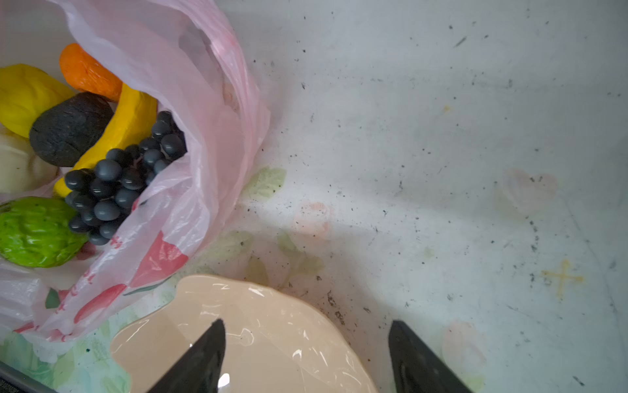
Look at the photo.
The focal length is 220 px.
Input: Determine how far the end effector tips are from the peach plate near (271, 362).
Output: Around 16.3 cm
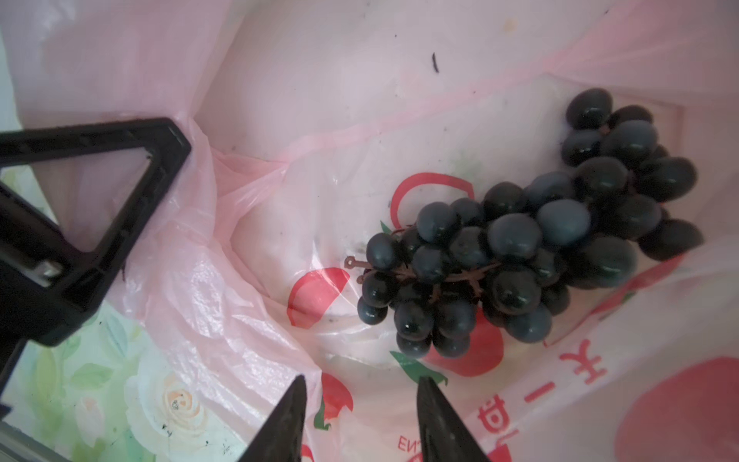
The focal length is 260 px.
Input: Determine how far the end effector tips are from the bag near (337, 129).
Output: Around 14.2 cm
